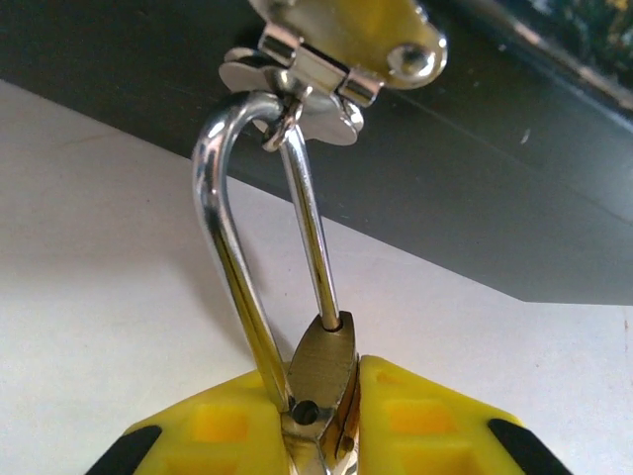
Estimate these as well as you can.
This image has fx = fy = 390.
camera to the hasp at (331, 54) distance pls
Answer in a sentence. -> The camera sees the hasp at (331, 54) at a depth of 2.0 inches.
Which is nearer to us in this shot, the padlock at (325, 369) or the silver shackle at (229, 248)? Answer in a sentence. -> Of the padlock at (325, 369) and the silver shackle at (229, 248), the camera is closer to the silver shackle.
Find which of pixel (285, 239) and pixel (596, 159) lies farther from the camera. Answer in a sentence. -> Depth comparison of pixel (285, 239) and pixel (596, 159): the farther is pixel (285, 239).
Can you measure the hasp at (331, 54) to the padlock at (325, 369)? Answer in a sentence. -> In the real scene, the hasp at (331, 54) and the padlock at (325, 369) are separated by 2.4 inches, point to point.
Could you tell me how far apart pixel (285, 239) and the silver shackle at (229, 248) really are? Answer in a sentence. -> distance from pixel (285, 239) to the silver shackle at (229, 248) is roughly 2.4 inches
